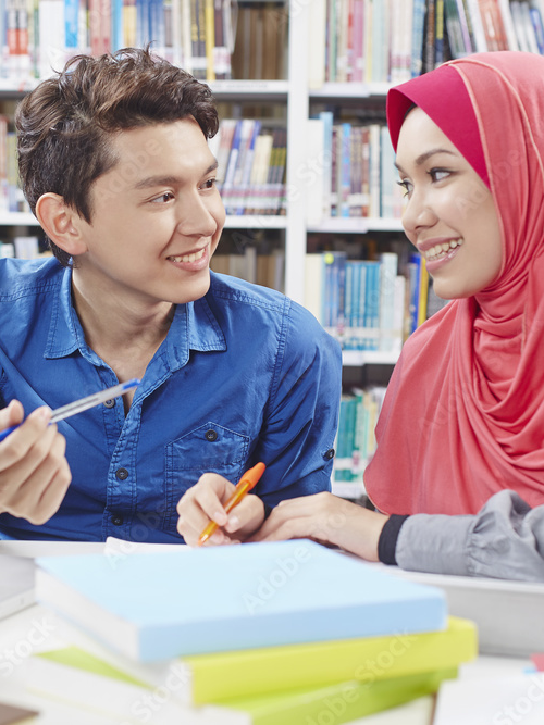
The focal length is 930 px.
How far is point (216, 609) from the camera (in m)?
0.63
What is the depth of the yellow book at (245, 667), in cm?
60.6
